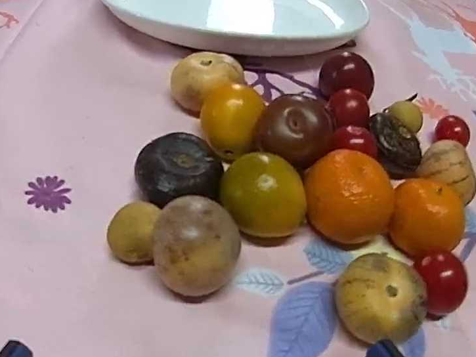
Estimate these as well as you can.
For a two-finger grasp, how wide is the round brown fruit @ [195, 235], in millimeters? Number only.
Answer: 34
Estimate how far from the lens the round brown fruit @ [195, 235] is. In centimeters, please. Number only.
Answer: 15.2
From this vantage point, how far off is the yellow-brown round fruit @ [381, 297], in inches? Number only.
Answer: 5.9
